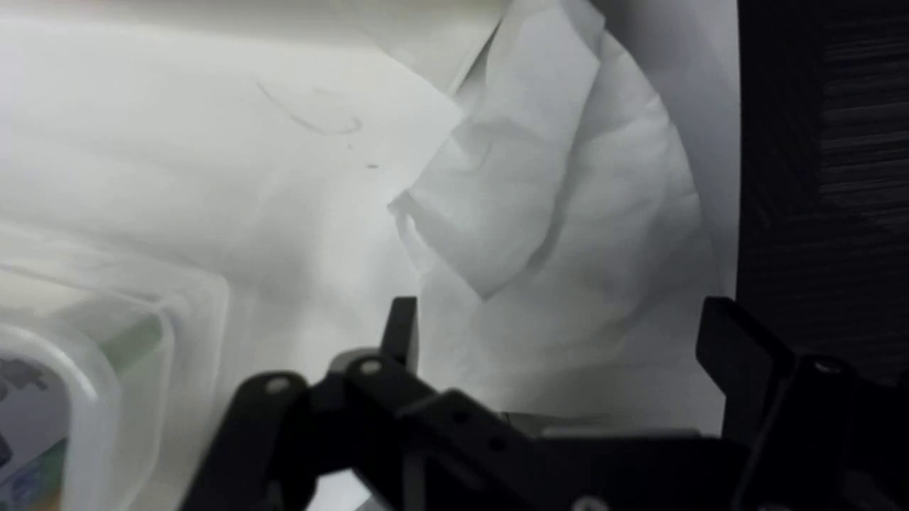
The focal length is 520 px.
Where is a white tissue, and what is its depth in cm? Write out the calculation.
Location: (547, 211)
Opposite edges: (398, 225), (699, 211)
Span in pixels = √((699 - 398)² + (225 - 211)²) = 301 px
True span ≈ 10.9 cm
Distance = focal length × true span / span in pixels = 520 × 10.9 / 301 = 18.8 cm
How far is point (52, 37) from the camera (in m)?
0.20
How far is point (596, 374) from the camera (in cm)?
20.8
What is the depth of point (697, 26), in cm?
19.3
